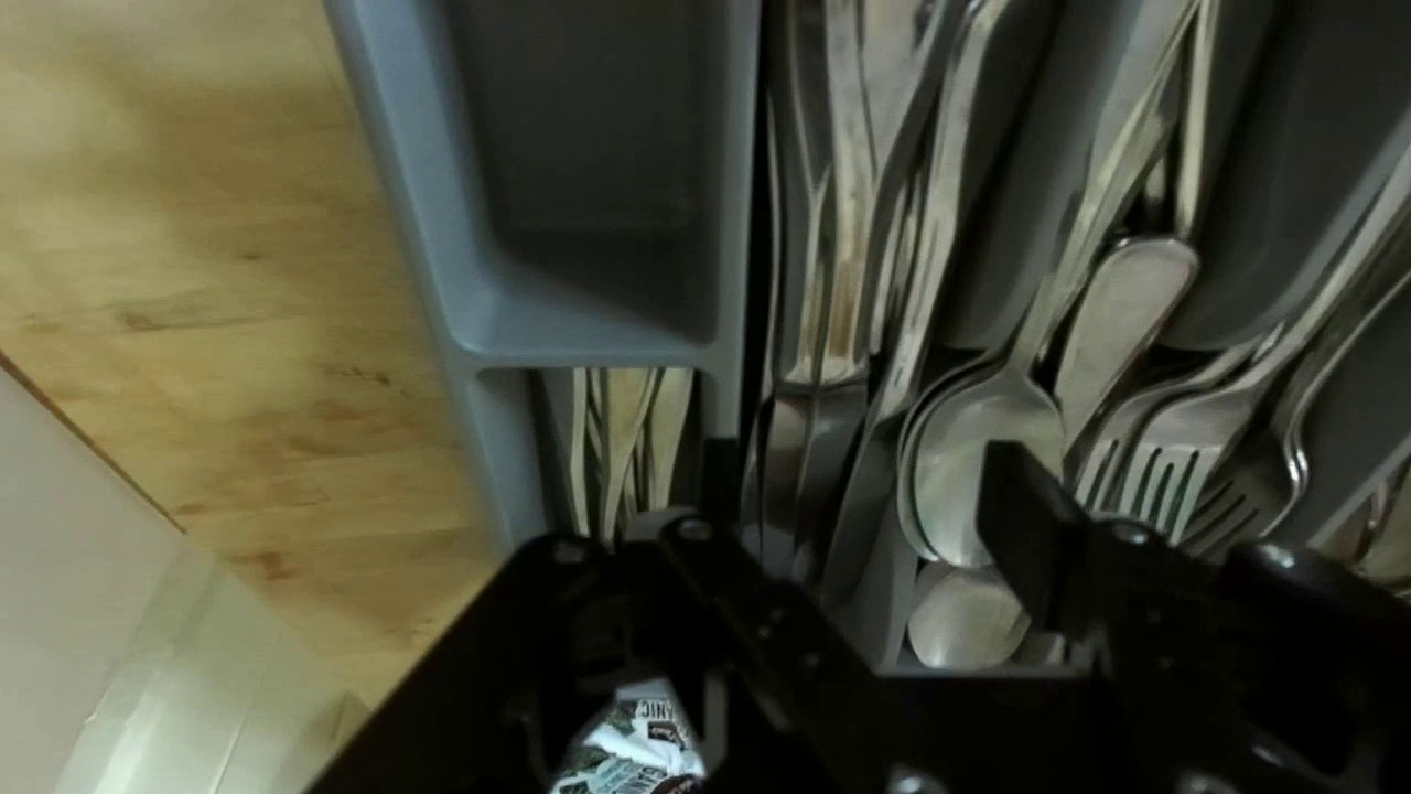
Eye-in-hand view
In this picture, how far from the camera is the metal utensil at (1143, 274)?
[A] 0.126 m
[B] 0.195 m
B

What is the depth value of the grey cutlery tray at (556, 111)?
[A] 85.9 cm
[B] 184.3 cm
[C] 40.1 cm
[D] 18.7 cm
D

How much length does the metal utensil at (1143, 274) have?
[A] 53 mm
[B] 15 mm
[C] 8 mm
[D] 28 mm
A

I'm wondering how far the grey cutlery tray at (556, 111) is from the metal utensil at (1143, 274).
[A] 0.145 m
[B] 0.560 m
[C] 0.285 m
A

